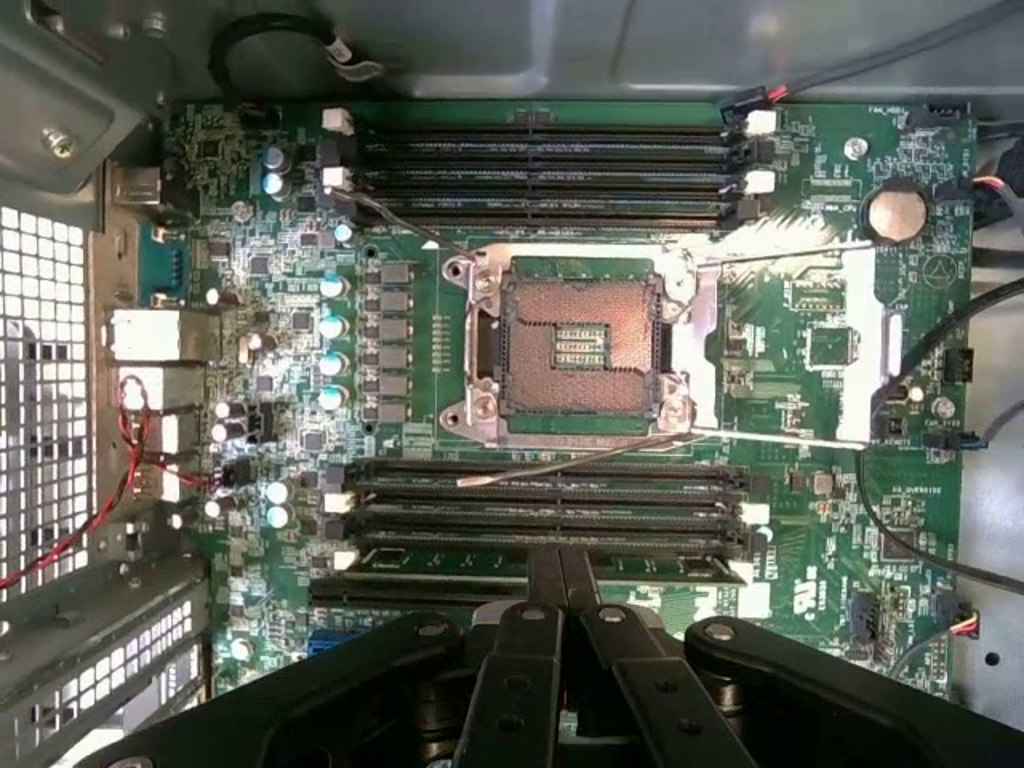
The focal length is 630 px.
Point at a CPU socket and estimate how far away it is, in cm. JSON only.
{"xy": [572, 349], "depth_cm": 23.4}
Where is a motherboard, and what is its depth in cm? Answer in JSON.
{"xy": [799, 543], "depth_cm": 23.4}
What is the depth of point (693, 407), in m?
0.228
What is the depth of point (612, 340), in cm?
23.3
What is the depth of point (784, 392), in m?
0.232
